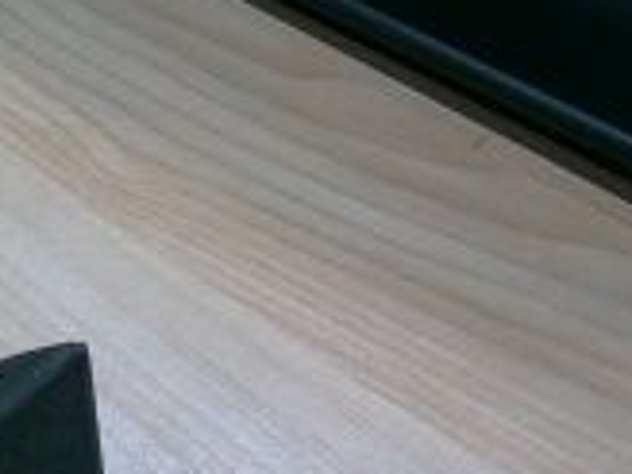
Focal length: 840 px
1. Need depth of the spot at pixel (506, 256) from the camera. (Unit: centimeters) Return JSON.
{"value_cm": 11}
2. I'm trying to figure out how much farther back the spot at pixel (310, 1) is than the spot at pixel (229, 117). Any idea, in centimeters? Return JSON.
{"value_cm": 2}
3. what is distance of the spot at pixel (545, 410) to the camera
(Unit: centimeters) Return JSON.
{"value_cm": 9}
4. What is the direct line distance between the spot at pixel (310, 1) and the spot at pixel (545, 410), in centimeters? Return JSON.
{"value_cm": 8}
